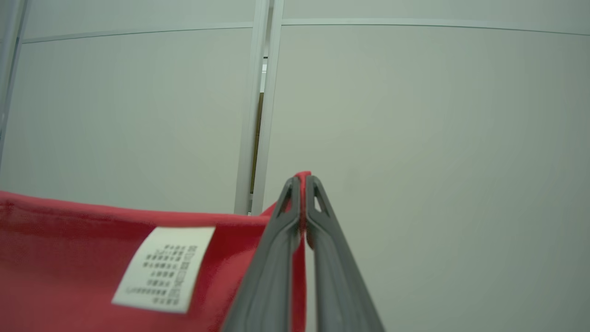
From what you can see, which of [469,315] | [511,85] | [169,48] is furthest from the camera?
[169,48]

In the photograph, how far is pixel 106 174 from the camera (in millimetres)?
703

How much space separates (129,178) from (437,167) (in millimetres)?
886

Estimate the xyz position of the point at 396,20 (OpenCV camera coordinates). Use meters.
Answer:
(0.282, -0.403, 0.621)

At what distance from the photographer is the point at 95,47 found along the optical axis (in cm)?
74.6

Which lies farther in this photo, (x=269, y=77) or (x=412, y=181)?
(x=269, y=77)

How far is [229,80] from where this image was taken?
67.2cm

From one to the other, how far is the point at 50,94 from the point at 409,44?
1.191 meters

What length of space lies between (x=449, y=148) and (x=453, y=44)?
0.286 metres

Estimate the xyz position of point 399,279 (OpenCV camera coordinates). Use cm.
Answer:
(25.5, 27.9, 55.1)

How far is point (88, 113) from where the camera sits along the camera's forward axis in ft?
2.395

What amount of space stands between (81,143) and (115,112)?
0.162 metres

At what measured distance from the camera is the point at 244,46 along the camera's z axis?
0.673 meters

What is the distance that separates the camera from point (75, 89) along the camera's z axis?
0.744 metres

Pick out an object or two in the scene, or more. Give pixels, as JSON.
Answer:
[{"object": "white care label", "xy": [163, 269]}]

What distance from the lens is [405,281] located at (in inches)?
21.58

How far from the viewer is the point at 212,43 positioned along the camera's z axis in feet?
2.257

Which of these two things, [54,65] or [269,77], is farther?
[54,65]
